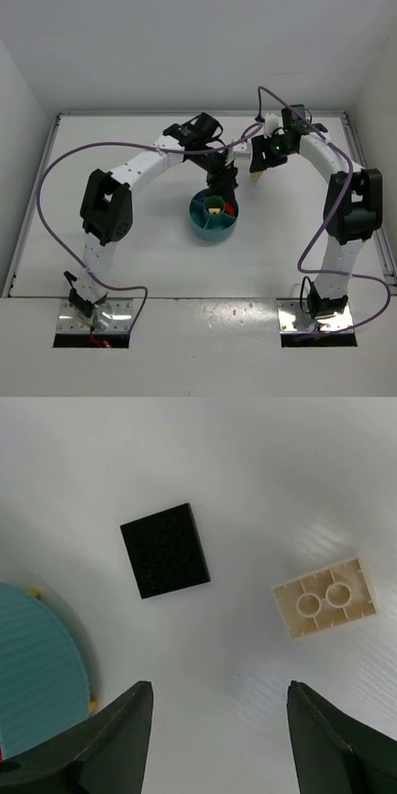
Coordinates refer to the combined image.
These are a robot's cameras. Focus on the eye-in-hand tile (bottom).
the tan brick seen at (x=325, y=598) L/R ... right
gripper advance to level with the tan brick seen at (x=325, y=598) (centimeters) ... 6.8
